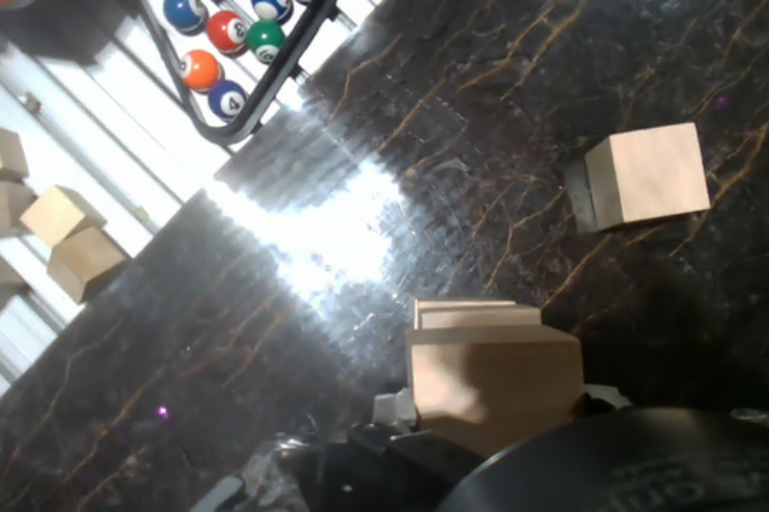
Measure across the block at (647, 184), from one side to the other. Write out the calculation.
True span ≈ 5.0 cm
Edges: (638, 131), (654, 218)
Apparent span = √((654 - 638)² + (218 - 131)²) = 88 px
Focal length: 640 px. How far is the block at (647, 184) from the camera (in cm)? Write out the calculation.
Depth = focal length × true span / apparent span = 640 × 5.0 / 88 = 36.4 cm
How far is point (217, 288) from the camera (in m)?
0.419
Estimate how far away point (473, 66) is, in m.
0.420
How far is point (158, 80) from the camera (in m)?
0.431
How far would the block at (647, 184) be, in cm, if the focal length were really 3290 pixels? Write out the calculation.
Depth = focal length × true span / apparent span = 3290 × 5.0 / 88 = 186.9 cm
